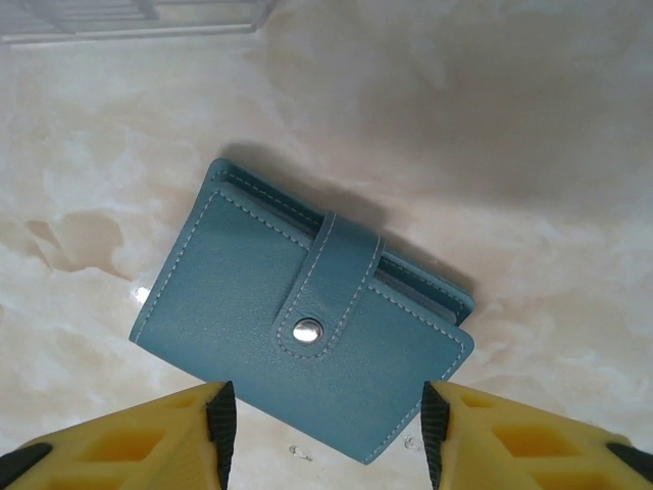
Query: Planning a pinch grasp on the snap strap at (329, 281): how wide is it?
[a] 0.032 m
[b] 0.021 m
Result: b
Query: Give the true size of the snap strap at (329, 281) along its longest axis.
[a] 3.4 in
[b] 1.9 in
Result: b
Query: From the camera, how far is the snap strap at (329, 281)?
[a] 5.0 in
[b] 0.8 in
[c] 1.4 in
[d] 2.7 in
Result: a
